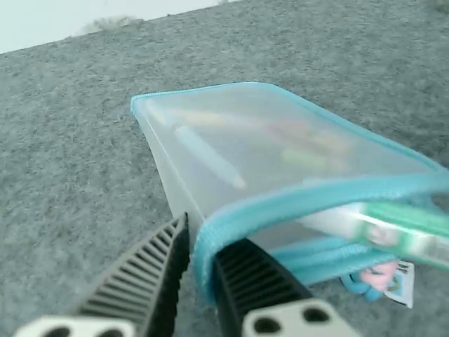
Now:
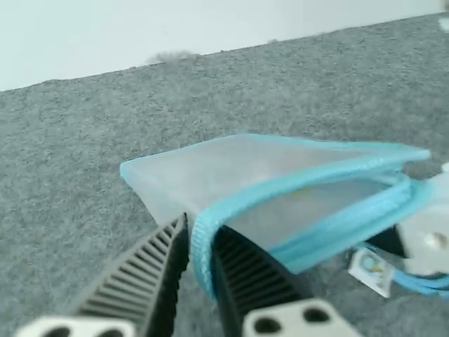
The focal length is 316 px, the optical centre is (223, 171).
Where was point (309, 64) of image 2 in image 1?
[262, 23]
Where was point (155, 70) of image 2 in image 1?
[94, 39]
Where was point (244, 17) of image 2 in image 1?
out of view
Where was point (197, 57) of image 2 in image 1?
[141, 23]
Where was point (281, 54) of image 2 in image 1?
[233, 15]
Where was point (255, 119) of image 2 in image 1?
[207, 83]
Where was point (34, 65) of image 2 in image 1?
out of view
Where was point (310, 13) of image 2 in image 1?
out of view
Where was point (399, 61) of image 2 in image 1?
[356, 14]
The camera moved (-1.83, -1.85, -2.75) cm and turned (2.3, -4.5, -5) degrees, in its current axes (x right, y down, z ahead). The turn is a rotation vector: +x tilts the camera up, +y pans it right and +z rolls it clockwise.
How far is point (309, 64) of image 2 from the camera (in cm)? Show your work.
Match in image 1: (262, 23)
Lens distortion: small
With the camera's turn undone = (262, 23) rotated by (-2.3, 4.5, 5) degrees = (299, 41)
Shift in y = 41 - 64 = -23 px
Pixels from centre = 41 - 171 = -130 px
Depth = (focal length * move down - pixels from centre * move ahead) / shift = (316 * (-1.85) - (-130) * (-2.75)) / (-23) = (-584.6 - 357.5) / (-23) = -942.1 / (-23) = 41.0 cm
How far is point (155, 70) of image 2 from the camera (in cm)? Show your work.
Match in image 1: (94, 39)
Lens distortion: small
With the camera's turn undone = (94, 39) rotated by (-2.3, 4.5, 5) degrees = (135, 48)
Shift in y = 48 - 70 = -22 px
Pixels from centre = 48 - 171 = -123 px
Depth = (focal length * move down - pixels from centre * move ahead) / shift = (316 * (-1.85) - (-123) * (-2.75)) / (-22) = (-584.6 - 338.25) / (-22) = -922.85 / (-22) = 41.9 cm
